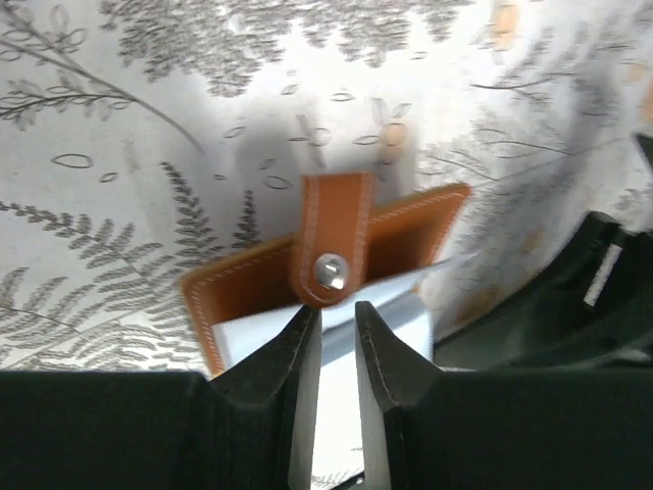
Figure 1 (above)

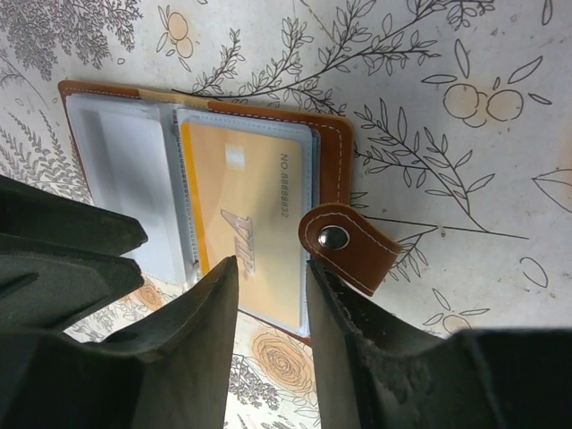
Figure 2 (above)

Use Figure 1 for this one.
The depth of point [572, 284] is 22.8 cm.
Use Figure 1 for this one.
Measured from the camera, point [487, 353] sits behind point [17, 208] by 12.7 cm.
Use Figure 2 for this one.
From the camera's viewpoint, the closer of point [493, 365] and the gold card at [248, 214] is point [493, 365].
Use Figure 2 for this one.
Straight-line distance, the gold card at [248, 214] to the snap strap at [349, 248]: 4.3 cm.
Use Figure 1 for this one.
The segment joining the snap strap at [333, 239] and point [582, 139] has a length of 17.3 cm.
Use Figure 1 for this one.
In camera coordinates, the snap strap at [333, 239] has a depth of 13.3 cm.
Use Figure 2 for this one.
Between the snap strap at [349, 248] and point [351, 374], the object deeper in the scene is the snap strap at [349, 248].
